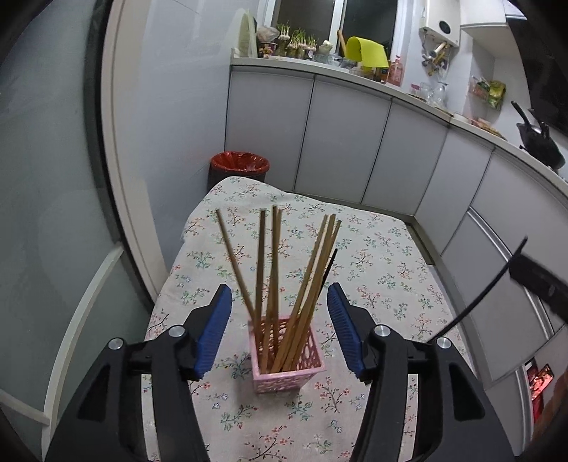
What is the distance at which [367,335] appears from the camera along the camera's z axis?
2.91 inches

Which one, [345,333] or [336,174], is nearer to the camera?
[345,333]

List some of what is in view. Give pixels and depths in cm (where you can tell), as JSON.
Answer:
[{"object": "floral tablecloth", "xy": [372, 256], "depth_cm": 50.0}, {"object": "red-lined bin", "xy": [239, 166]}, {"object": "pink lattice holder", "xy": [285, 382]}]

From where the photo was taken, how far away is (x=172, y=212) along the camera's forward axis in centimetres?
62.7

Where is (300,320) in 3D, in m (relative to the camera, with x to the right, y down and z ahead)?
(0.023, 0.095, 0.232)

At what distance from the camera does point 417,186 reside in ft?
3.612

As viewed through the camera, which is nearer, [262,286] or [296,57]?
[262,286]

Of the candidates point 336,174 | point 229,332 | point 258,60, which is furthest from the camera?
point 336,174

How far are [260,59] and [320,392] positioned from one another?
115.0cm

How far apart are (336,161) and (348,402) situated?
1.055 m

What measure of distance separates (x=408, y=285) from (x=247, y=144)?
0.955 m

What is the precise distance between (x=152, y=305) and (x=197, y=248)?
5.67 inches

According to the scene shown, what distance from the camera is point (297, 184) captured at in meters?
1.165

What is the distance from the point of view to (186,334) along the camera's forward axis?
7.2 centimetres

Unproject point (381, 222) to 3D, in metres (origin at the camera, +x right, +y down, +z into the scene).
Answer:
(0.312, -0.038, 0.623)

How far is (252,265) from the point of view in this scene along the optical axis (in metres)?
0.427

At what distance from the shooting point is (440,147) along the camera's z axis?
36.51 inches

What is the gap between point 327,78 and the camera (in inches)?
31.79
